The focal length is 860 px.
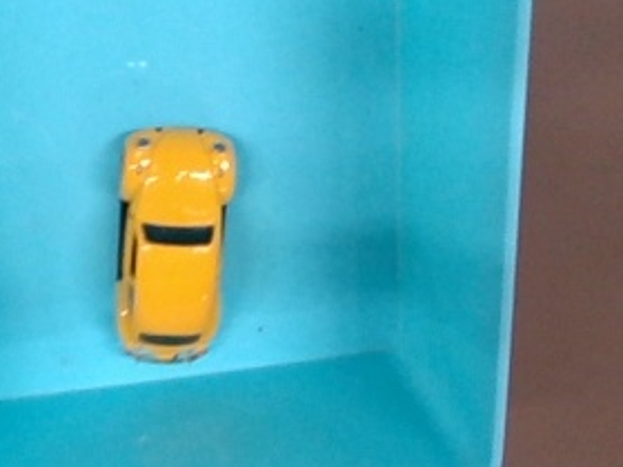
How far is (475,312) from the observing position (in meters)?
0.331

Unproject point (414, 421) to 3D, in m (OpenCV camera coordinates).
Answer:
(0.044, 0.082, 0.383)

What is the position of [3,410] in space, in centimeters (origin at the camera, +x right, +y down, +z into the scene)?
(-14.8, 8.5, 39.5)

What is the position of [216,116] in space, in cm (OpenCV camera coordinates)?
(-4.1, -5.0, 37.2)

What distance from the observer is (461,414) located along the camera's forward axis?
35.9cm

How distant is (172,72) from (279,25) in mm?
48

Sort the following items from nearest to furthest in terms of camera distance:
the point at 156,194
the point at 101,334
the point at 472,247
the point at 472,247 < the point at 156,194 < the point at 101,334

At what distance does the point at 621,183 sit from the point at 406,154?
108 mm

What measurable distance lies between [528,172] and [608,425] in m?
0.156

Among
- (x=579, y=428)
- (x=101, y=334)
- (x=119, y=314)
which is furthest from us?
(x=579, y=428)

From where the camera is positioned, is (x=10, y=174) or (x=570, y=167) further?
(x=570, y=167)

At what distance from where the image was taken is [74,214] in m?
0.374

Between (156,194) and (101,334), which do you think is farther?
(101,334)

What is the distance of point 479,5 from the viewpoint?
0.297 meters

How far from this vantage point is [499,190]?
29.9 centimetres

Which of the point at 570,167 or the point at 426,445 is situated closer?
the point at 426,445

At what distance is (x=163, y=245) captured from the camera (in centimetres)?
35.0

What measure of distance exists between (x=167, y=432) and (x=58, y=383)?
0.065 metres

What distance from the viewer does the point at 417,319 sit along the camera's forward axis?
1.298 feet

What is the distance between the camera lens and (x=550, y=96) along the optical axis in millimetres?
399

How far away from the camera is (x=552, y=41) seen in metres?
0.390

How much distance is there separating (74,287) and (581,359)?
256 millimetres

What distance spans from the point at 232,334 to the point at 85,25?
15.9cm
